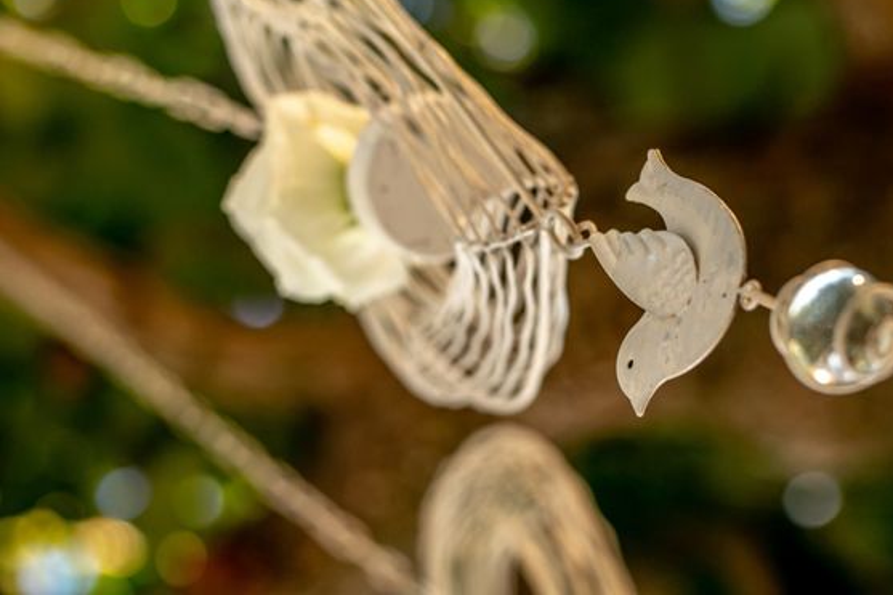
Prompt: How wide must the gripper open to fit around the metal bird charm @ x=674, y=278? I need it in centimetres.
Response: About 2.6 centimetres across.

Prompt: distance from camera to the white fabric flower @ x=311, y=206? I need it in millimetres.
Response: About 582 millimetres from the camera.

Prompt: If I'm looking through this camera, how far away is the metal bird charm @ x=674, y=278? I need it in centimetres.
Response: Estimated at 45.4 centimetres.

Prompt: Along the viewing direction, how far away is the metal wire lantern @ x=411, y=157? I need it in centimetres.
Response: The camera is 52.6 centimetres from the metal wire lantern @ x=411, y=157.

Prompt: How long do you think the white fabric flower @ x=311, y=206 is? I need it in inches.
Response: 2.1 inches.

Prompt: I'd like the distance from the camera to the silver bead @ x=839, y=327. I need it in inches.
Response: About 17.9 inches.

